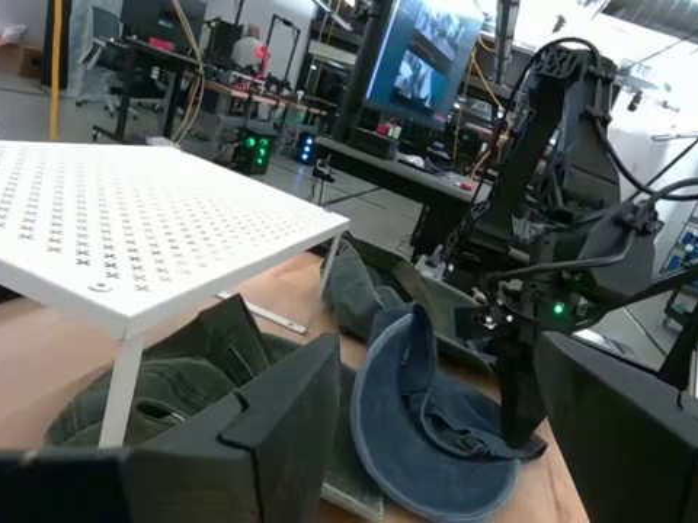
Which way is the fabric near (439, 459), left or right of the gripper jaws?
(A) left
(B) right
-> B
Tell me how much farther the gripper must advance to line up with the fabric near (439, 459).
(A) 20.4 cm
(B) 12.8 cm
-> A
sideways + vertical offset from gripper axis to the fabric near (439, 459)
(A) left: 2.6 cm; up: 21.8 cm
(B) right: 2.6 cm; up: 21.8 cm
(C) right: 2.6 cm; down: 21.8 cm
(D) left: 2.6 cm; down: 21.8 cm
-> C
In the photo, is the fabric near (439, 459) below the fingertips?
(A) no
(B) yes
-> B
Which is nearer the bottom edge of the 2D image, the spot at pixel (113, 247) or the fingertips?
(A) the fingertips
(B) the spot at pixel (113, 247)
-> A
